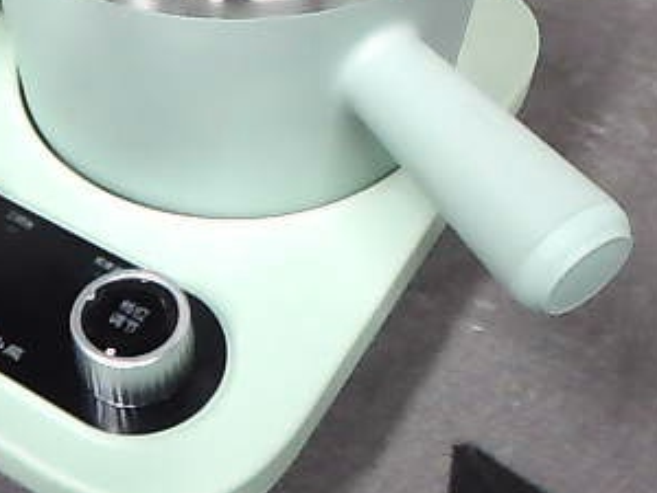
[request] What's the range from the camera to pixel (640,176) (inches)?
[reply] 16.2in
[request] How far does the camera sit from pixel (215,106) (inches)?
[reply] 10.6in
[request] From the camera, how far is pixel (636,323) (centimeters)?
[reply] 36.6cm
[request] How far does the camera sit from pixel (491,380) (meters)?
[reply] 0.345m
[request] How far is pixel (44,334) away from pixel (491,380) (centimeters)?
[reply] 15.4cm
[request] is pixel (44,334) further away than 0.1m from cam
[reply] Yes
